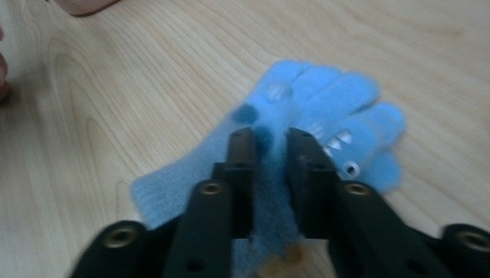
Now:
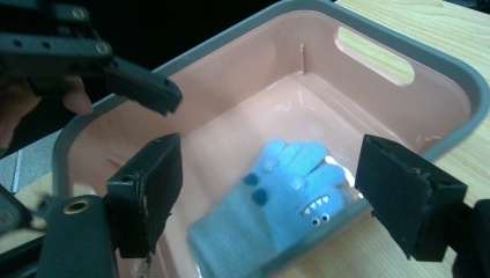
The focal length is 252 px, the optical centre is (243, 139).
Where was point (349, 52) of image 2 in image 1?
out of view
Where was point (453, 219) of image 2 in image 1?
on the gripper
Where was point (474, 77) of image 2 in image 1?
out of view
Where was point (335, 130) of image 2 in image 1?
out of view
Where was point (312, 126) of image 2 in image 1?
out of view
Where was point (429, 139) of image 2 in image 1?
out of view
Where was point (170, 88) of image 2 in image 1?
out of view
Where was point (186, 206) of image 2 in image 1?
out of view
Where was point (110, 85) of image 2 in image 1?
out of view
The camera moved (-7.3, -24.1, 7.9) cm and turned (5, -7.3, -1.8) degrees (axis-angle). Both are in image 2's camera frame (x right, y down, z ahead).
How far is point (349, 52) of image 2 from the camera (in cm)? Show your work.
Same point in image 1: out of view, so can't triangulate
Depth by eye ≈ 22.8 cm
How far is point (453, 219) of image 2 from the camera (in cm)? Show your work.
Same point in image 1: it moves with the camera, so can't triangulate
Depth by eye ≈ 6.5 cm
